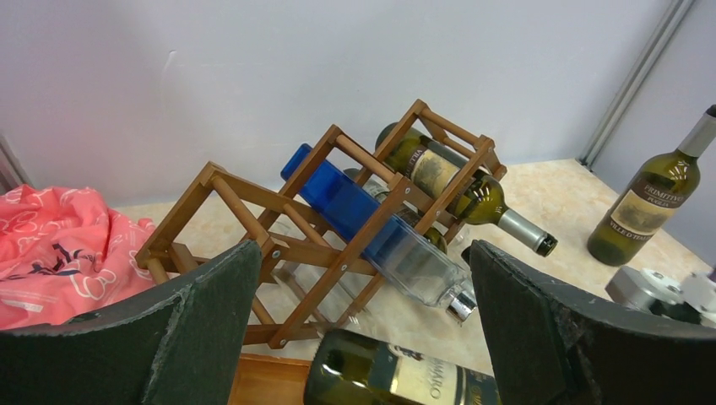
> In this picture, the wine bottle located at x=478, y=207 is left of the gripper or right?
right
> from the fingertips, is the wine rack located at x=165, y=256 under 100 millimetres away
nope
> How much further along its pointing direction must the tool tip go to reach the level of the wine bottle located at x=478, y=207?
22 centimetres
